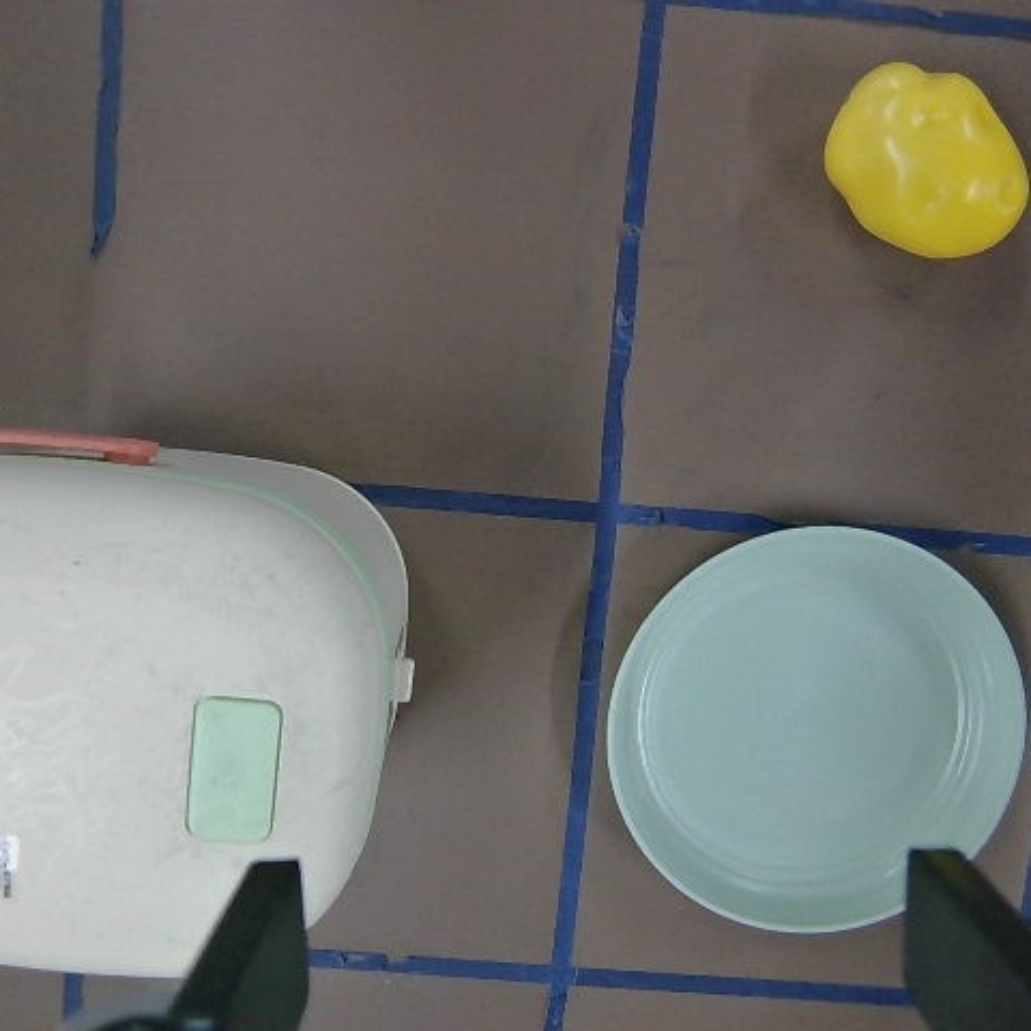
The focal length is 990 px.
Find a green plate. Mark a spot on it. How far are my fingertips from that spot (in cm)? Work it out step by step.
Where the fingertips would meet: at (599, 882), depth ≈ 16.0 cm
Green plate: at (817, 703), depth ≈ 48.9 cm
Ahead = object depth − fingertip depth = 48.9 − 16.0 = 32.9 cm
Right of the fingertips ≈ 12.9 cm
Down from the fingertips ≈ 3.6 cm
Distance = √(ahead² + right² + down²) = √(32.9² + 12.9² + 3.6²) = 35.5 cm
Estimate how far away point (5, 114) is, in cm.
45.3
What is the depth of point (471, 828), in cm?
49.7
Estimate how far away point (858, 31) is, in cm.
45.8
